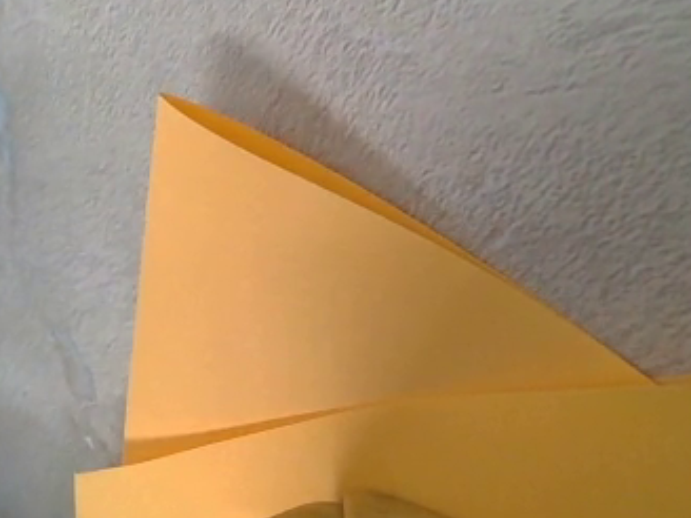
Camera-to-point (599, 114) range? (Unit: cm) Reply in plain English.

The depth is 6.2 centimetres.

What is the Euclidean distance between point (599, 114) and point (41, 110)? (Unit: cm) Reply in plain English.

About 8.5 centimetres, straight-line.

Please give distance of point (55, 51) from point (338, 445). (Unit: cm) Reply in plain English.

Just about 6.5 centimetres.

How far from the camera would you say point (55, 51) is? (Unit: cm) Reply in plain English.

Depth: 11.1 centimetres.

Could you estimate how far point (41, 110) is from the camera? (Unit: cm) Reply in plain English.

Point (41, 110) sits about 11.8 centimetres away.

